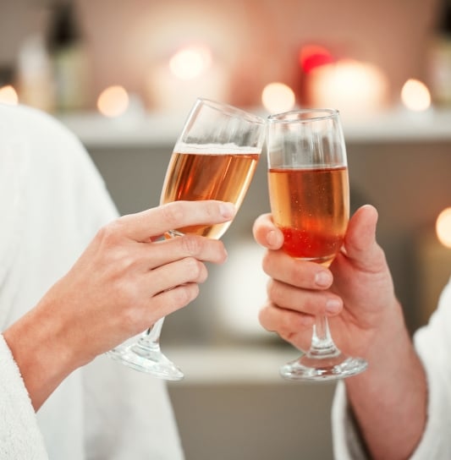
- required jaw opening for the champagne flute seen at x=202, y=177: 6 cm
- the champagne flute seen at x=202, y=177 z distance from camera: 82 cm
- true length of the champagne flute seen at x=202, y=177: 21 cm
